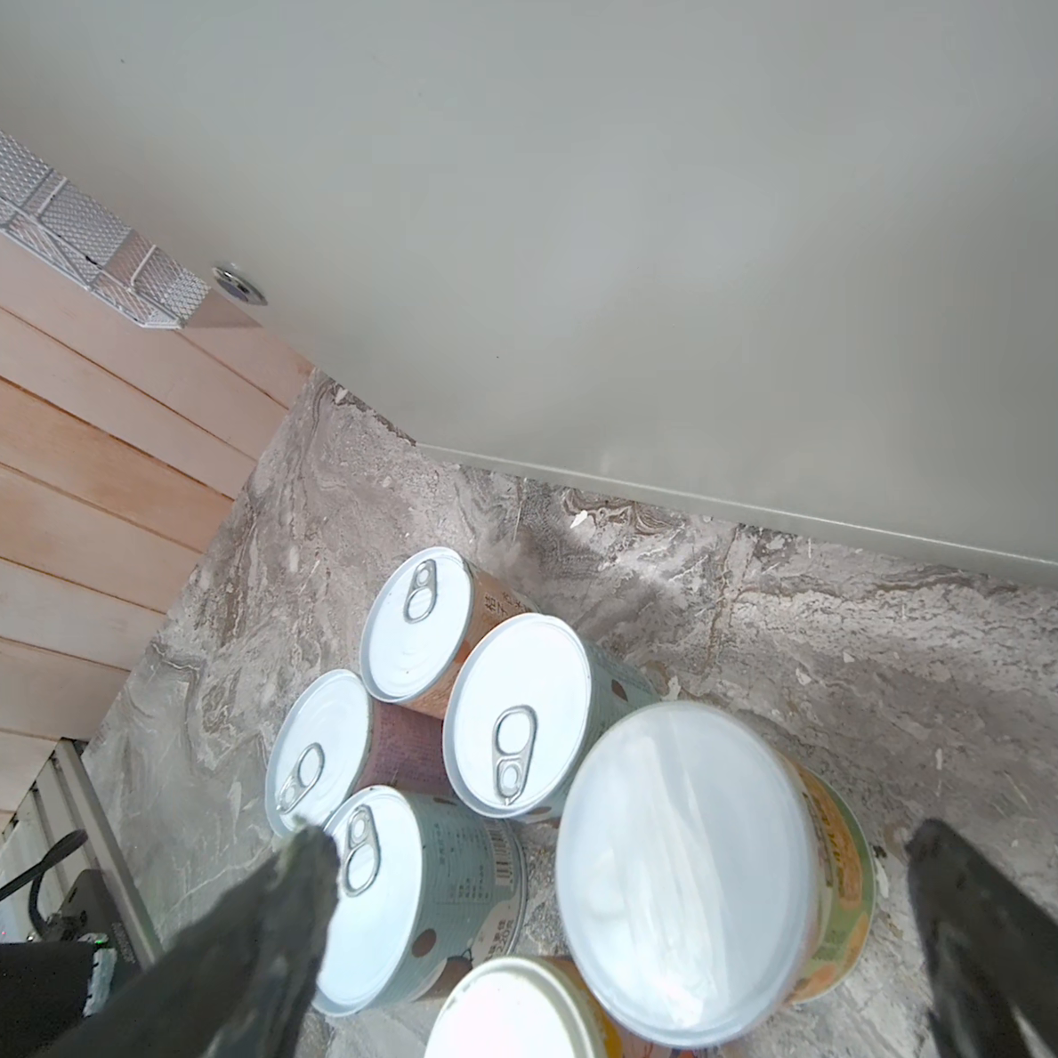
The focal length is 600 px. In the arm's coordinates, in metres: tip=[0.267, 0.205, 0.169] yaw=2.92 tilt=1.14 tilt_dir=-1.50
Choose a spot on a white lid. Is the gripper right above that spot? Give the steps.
White lid: at (683, 843)
Spot straight below the gripper: (760, 884)
Error right in the image ≈ -0.019 m
Error up in the image ≈ 0.009 m
Image right, in the arm's axes = (cos(yaw), sin(yaw)) = (cos(2.92), sin(2.92)) = (-0.976, 0.220)
Image up, in the arm's axes = (-sin(yaw), cos(yaw)) = (-0.220, -0.976)
Move = error right * image right + error up * image up = -0.019 * (-0.976, 0.220) + 0.009 * (-0.220, -0.976) = (0.017, -0.013) m
New position = tip + move = (0.267, 0.205) + (0.017, -0.013) = (0.284, 0.192) m
Length of the move = sqrt(0.017^2 + (-0.013)^2) = 0.021 m
Lined up (within 0.02 m)? 0.021 >= 0.02, so no
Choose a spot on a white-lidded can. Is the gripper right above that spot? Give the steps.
White-lidded can: at (546, 691)
Spot straight below the gripper: (760, 884)
Error right in the image ≈ -0.088 m
Error up in the image ≈ 0.066 m
Image right, in the arm's axes = (cos(yaw), sin(yaw)) = (cos(2.92), sin(2.92)) = (-0.976, 0.220)
Image up, in the arm's axes = (-sin(yaw), cos(yaw)) = (-0.220, -0.976)
Move = error right * image right + error up * image up = -0.088 * (-0.976, 0.220) + 0.066 * (-0.220, -0.976) = (0.071, -0.084) m
New position = tip + move = (0.267, 0.205) + (0.071, -0.084) = (0.338, 0.121) m
Length of the move = sqrt(0.071^2 + (-0.084)^2) = 0.110 m
Lined up (within 0.02 m)? 0.110 >= 0.02, so no
